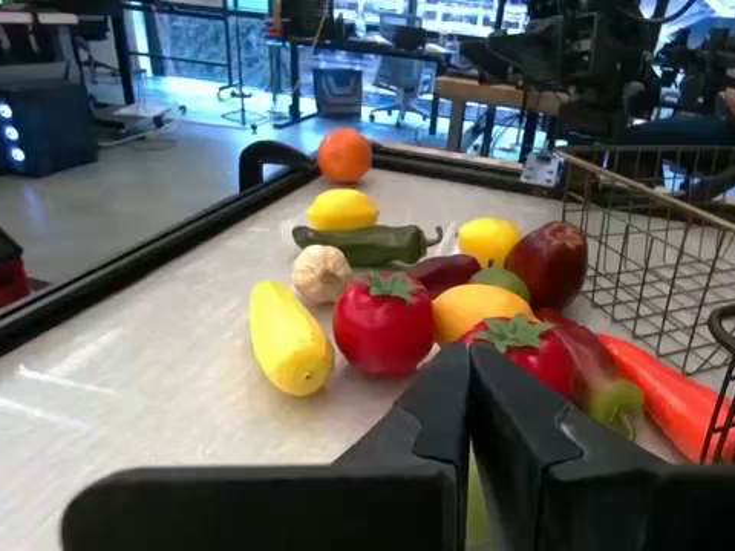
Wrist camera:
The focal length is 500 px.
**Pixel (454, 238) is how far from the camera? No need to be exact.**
54 cm

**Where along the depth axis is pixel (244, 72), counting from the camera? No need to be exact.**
485 cm

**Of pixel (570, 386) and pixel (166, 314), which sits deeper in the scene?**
Pixel (166, 314)

